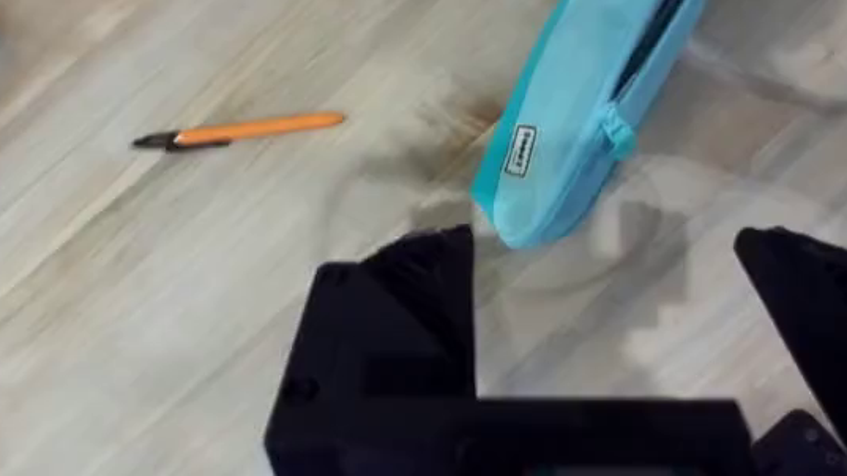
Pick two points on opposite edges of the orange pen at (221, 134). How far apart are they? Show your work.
Actual size ≈ 14.5 cm
Opposite edges: (136, 146), (343, 119)
Size in pixels = √((343 - 136)² + (146 - 119)²) = 209 px
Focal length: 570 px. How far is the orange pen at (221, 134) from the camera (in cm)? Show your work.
Distance from the camera = focal length × actual size / size in pixels = 570 × 14.5 / 209 = 39.5 cm
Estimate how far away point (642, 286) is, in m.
0.40
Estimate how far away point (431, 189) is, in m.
0.40
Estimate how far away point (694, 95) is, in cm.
40.2
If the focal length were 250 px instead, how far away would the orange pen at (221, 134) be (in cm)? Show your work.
Distance from the camera = focal length × actual size / size in pixels = 250 × 14.5 / 209 = 17.3 cm
